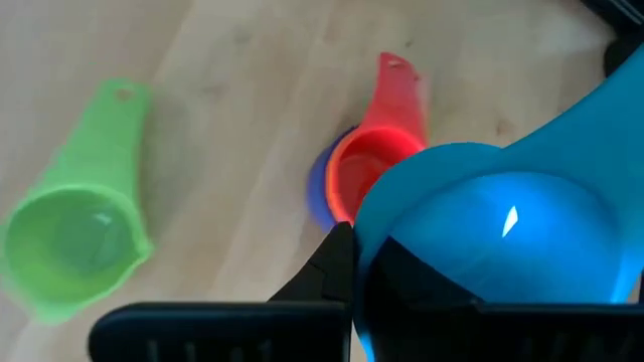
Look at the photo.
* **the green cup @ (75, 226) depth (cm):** 20.2
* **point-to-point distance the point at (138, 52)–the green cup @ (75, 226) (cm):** 12.4
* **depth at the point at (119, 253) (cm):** 20.0
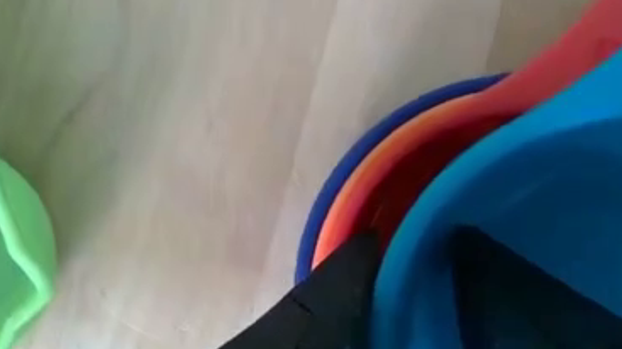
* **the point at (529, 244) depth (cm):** 11.1
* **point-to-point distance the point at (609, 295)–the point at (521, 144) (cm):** 5.0
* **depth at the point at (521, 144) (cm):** 8.5
